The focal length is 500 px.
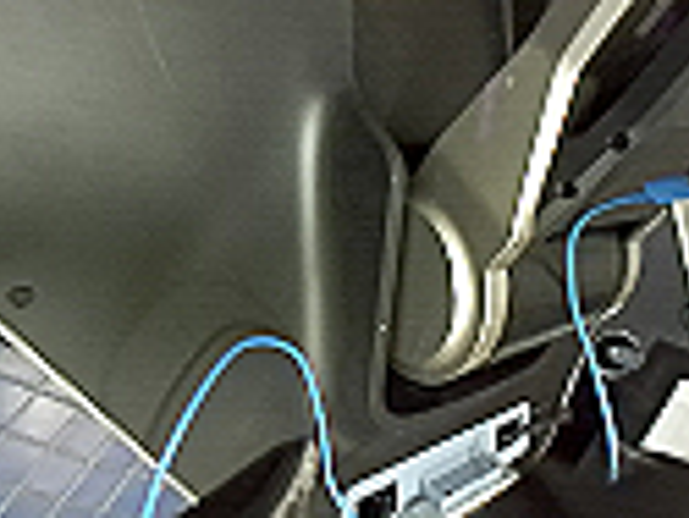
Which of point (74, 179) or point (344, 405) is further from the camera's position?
point (344, 405)

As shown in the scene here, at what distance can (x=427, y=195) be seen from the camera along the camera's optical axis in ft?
0.90

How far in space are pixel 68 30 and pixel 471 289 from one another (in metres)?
0.22

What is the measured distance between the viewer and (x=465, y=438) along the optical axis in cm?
41.1

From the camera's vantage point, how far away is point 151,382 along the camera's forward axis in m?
0.26

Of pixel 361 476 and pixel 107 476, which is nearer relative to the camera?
pixel 361 476

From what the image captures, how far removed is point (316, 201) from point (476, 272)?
10.1 cm

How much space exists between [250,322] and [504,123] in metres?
0.17

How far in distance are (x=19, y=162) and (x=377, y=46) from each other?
0.752ft

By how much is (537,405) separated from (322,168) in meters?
0.34

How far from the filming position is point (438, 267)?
0.27 meters

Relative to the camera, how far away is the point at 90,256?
23.4cm

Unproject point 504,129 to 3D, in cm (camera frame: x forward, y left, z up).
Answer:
(23.9, -7.8, 6.3)

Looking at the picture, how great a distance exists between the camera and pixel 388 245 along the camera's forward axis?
0.28 meters

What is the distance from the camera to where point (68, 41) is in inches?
8.55

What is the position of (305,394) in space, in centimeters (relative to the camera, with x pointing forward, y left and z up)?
(31.3, 2.4, -8.6)

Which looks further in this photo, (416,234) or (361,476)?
(361,476)

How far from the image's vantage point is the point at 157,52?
0.24 m

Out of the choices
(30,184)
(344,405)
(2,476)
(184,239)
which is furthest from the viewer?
(2,476)

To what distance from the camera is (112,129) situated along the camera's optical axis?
23.2 cm

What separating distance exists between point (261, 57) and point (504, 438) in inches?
14.84

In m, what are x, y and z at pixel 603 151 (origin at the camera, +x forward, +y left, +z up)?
(0.216, -0.116, 0.048)

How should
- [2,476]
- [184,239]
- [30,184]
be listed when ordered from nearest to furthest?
[30,184]
[184,239]
[2,476]
